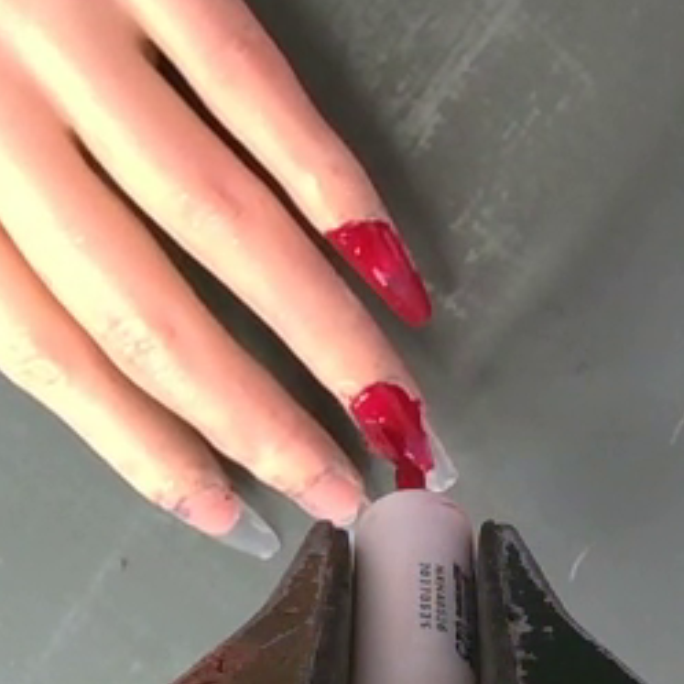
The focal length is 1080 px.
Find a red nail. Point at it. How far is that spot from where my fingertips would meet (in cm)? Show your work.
Where the fingertips would meet: at (426, 548), depth ≈ 14.9 cm
Red nail: at (372, 243), depth ≈ 16.4 cm
Ahead = object depth - fingertip depth = 16.4 - 14.9 = 1.5 cm
Right of the fingertips ≈ -0.9 cm
Down from the fingertips ≈ -4.4 cm
Distance = sqrt(ahead^2 + right^2 + down^2) = sqrt(1.5^2 + (-0.9)^2 + (-4.4)^2) = 4.7 cm
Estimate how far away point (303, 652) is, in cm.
9.8
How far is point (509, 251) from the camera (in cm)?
18.1
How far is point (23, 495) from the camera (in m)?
0.213
